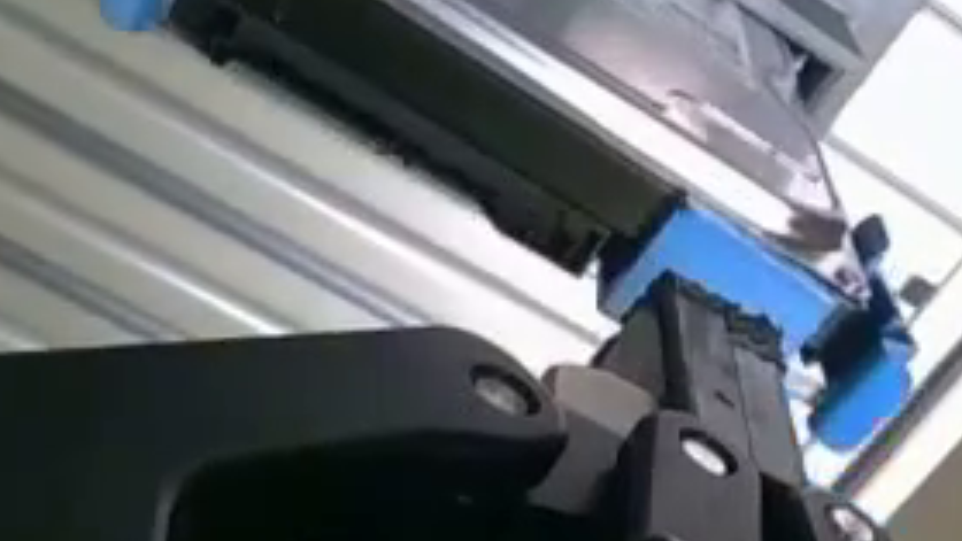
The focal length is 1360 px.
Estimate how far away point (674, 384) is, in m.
0.136
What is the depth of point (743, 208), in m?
0.185
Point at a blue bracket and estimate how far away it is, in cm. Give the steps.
Pixel: (853, 339)
Edge pixels: (666, 221), (909, 365)
Apparent size = √((909 − 666)² + (365 − 221)²) = 282 px
Actual size ≈ 3.9 cm
Depth = focal length × actual size / apparent size = 1360 × 3.9 / 282 = 18.8 cm
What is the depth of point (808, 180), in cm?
20.2
